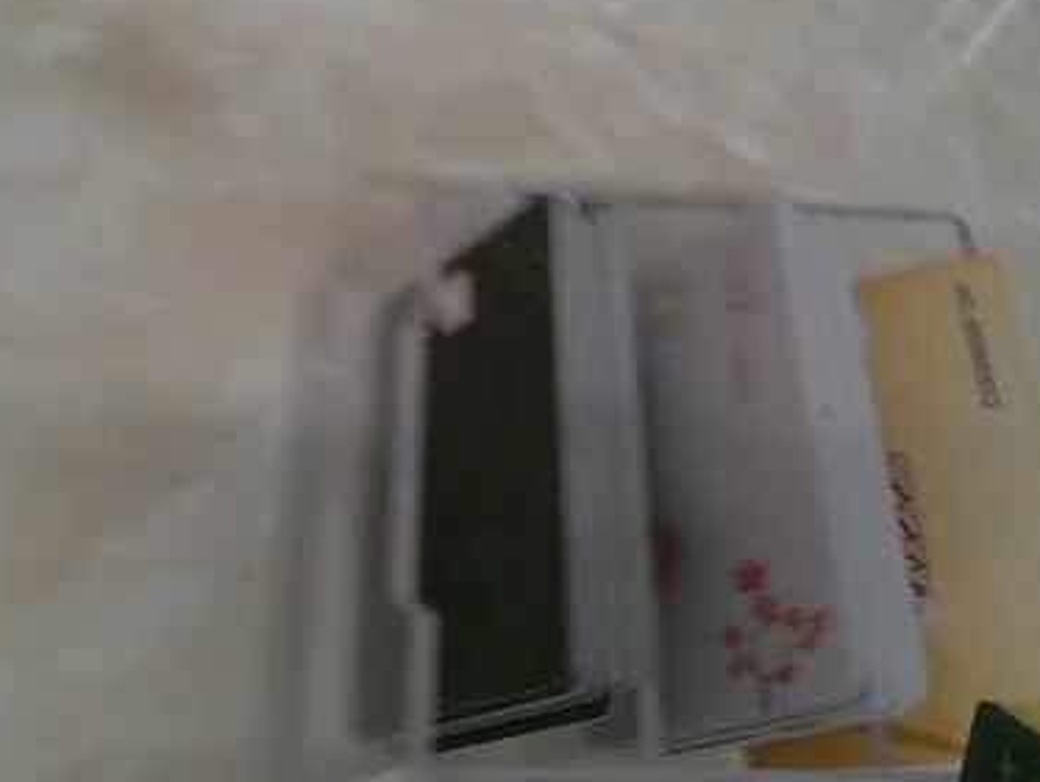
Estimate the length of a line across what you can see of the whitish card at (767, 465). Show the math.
True size ≈ 9.1 cm
Endpoints: (738, 200), (798, 737)
Apparent size = √((798 - 738)² + (737 - 200)²) = 540 px
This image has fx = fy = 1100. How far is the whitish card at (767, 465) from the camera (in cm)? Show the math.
Distance from the camera = focal length × true size / apparent size = 1100 × 9.1 / 540 = 18.5 cm
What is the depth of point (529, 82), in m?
0.28
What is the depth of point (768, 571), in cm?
16.5
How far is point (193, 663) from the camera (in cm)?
19.3
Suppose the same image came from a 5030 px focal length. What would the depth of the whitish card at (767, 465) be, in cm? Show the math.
Distance from the camera = focal length × true size / apparent size = 5030 × 9.1 / 540 = 84.8 cm
